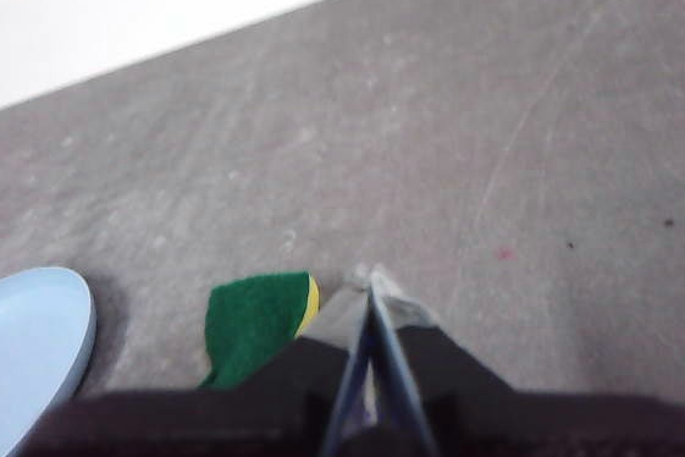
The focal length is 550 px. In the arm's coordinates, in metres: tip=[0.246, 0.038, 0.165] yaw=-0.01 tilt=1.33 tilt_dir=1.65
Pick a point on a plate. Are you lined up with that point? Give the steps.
Plate: at (26, 345)
Spot straight below the gripper: below the image
Offset right in the image ≈ -0.318 m
Offset up in the image ≈ 0.166 m
Image right, in the arm's axes = (cos(yaw), sin(yaw)) = (cos(-0.01), sin(-0.01)) = (1.000, -0.010)
Image up, in the arm's axes = (-sin(yaw), cos(yaw)) = (0.010, 1.000)
Move = offset right · image right + offset up · image up = -0.318 · (1.000, -0.010) + 0.166 · (0.010, 1.000) = (-0.316, 0.169) m
Target = tip + move = (0.246, 0.038) + (-0.316, 0.169) = (-0.070, 0.207) m
Distance to move = √((-0.316)² + 0.169²) = 0.358 m
Lined up (within 0.02 m)? 0.358 ≥ 0.02, so no
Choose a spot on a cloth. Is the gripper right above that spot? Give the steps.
Cloth: at (254, 321)
Spot straight below the gripper: below the image
Offset right in the image ≈ -0.108 m
Offset up in the image ≈ 0.112 m
Image right, in the arm's axes = (cos(yaw), sin(yaw)) = (cos(-0.01), sin(-0.01)) = (1.000, -0.010)
Image up, in the arm's axes = (-sin(yaw), cos(yaw)) = (0.010, 1.000)
Move = offset right · image right + offset up · image up = -0.108 · (1.000, -0.010) + 0.112 · (0.010, 1.000) = (-0.107, 0.113) m
Target = tip + move = (0.246, 0.038) + (-0.107, 0.113) = (0.139, 0.151) m
Distance to move = √((-0.107)² + 0.113²) = 0.156 m
Lined up (within 0.02 m)? 0.156 ≥ 0.02, so no
